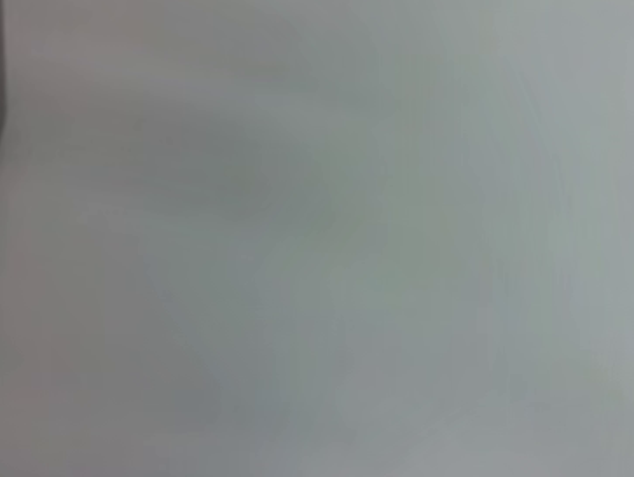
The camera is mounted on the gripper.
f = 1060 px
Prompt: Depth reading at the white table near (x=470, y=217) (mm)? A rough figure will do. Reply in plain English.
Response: The depth is 278mm.

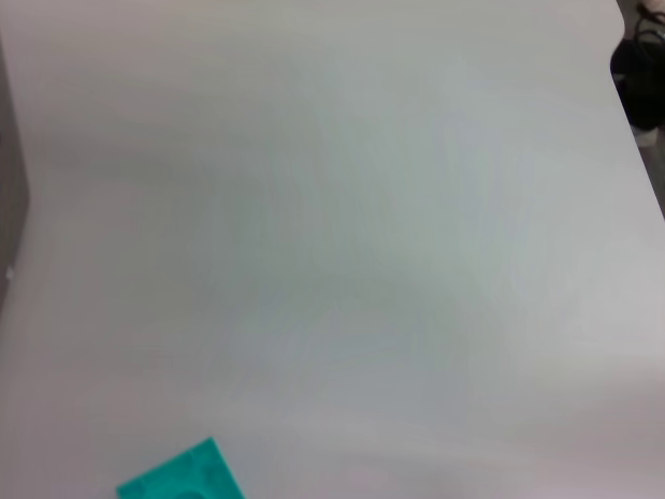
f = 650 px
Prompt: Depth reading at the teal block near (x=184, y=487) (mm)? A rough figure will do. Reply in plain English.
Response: The depth is 193mm.

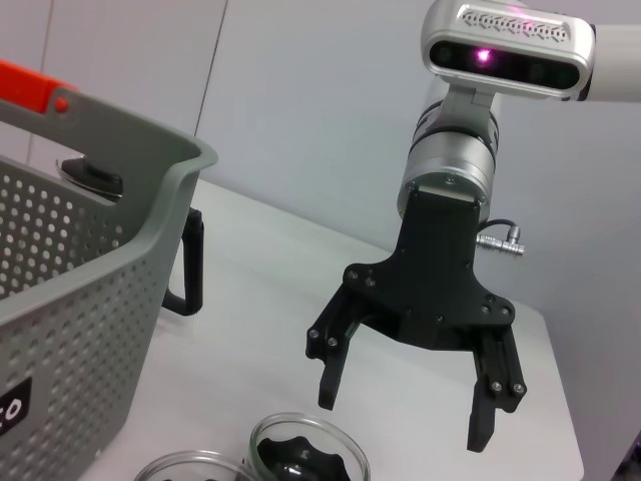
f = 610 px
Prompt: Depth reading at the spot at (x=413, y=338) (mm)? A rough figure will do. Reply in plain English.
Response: The depth is 340mm.

